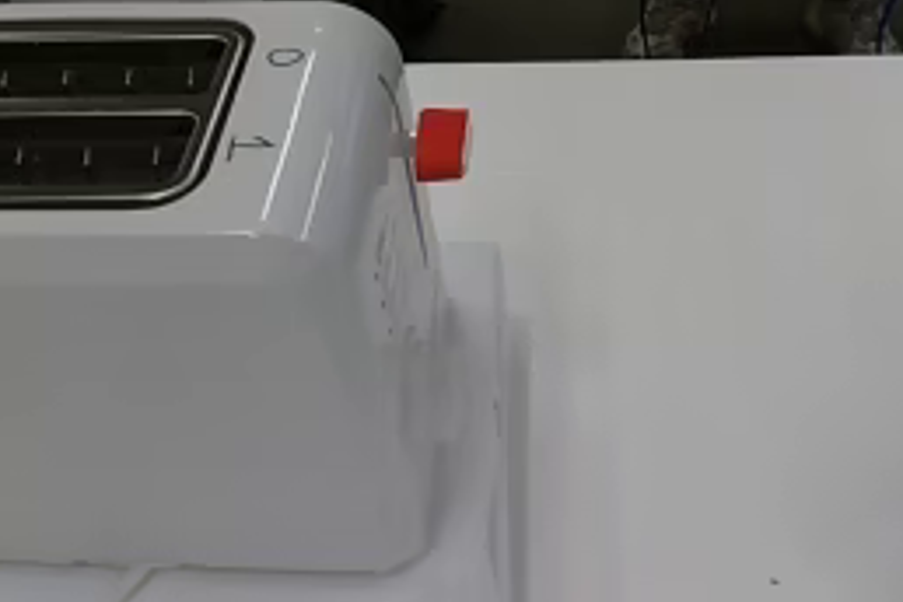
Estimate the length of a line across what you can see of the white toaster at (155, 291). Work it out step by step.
True span: about 22.0 cm
Edges: (155, 8), (155, 561)
Apparent span = 561 - 8 = 553 px
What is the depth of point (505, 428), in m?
0.519
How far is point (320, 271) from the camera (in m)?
0.333
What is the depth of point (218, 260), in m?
0.329
